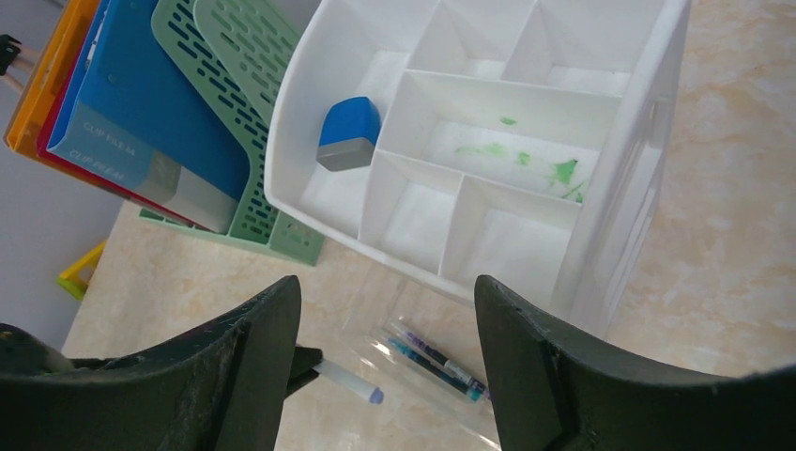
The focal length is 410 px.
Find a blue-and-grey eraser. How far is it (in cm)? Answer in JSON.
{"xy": [352, 122], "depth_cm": 30.1}
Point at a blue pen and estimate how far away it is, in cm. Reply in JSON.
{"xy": [399, 345], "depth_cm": 46.2}
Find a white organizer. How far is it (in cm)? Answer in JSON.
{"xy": [521, 88], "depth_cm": 20.8}
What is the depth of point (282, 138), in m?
0.306
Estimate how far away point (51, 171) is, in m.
0.812
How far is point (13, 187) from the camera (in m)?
0.765
